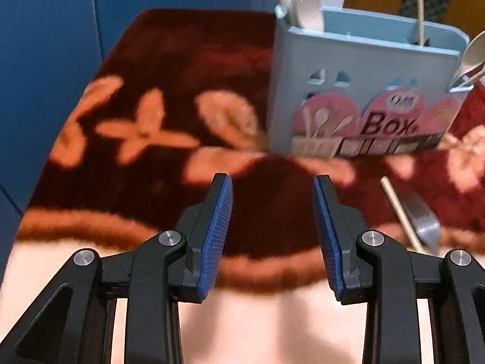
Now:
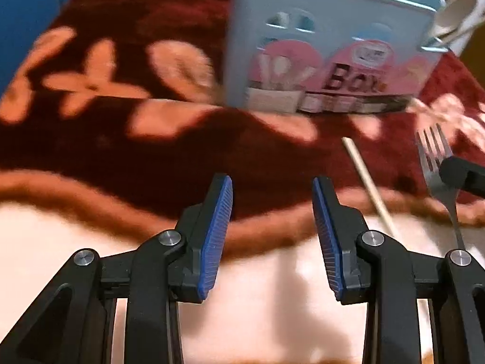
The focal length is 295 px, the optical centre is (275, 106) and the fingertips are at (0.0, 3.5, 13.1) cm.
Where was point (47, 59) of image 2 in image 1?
[98, 106]
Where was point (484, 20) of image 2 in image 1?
out of view
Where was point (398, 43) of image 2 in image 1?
[427, 87]
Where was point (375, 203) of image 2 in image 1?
[409, 237]
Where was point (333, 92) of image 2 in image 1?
[369, 136]
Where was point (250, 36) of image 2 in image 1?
[292, 92]
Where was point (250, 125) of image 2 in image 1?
[294, 170]
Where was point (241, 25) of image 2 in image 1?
[284, 82]
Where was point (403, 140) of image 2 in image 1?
[436, 176]
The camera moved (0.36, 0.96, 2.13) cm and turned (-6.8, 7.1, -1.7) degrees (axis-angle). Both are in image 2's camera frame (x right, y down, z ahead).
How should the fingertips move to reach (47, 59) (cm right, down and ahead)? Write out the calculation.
Same point in image 1: (98, 106)
Lens distortion: too large to triangulate
Depth by eye ≈ 21.3 cm
Right of the camera ≈ -21.3 cm
Down from the camera ≈ -4.4 cm
Offset = (right, down, depth) - fingertips = (-21.3, -4.4, 21.3) - (0.0, 3.5, 13.1) = (-21.3, -7.9, 8.2) cm
Would the fingertips close on that exact spot? no
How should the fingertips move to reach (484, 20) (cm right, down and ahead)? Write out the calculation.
Same point in image 1: out of view, so can't triangulate
Depth by eye ≈ 20.3 cm
Right of the camera ≈ 18.5 cm
Down from the camera ≈ -7.6 cm
Offset = (right, down, depth) - fingertips = (18.5, -7.6, 20.3) - (0.0, 3.5, 13.1) = (18.5, -11.1, 7.2) cm
Would the fingertips close on that exact spot? no
